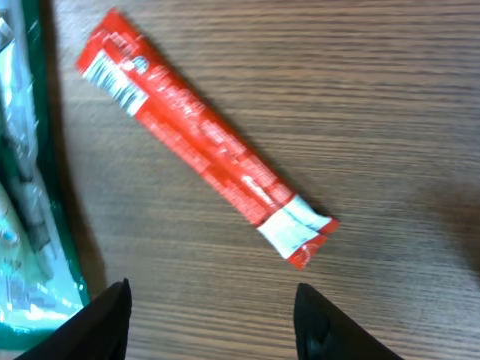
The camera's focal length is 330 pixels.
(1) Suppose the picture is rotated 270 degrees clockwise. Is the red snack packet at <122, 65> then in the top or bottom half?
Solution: bottom
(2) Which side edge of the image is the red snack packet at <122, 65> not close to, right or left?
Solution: right
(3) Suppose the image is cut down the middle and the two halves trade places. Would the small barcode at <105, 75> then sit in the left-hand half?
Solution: no
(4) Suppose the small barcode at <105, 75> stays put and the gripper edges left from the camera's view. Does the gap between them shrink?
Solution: yes
